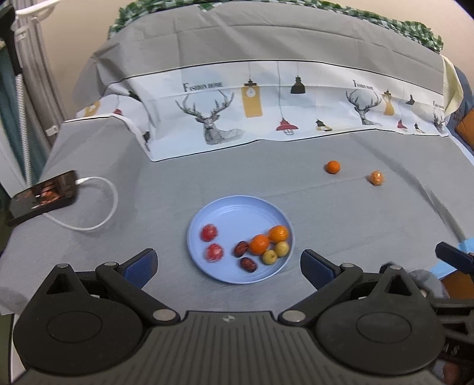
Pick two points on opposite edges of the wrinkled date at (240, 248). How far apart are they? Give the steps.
Actual size: about 3.3 cm
Endpoints: (234, 255), (247, 242)
Size in pixels = sqrt((247 - 234)^2 + (255 - 242)^2) = 18 px
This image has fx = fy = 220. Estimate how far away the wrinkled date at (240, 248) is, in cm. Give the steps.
Distance = focal length * actual size / size in pixels = 220 * 3.3 / 18 = 40.3 cm
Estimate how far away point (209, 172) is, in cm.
56.9
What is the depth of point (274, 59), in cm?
61.2
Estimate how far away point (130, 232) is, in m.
0.40
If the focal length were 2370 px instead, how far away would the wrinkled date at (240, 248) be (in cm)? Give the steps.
Distance = focal length * actual size / size in pixels = 2370 * 3.3 / 18 = 434.5 cm
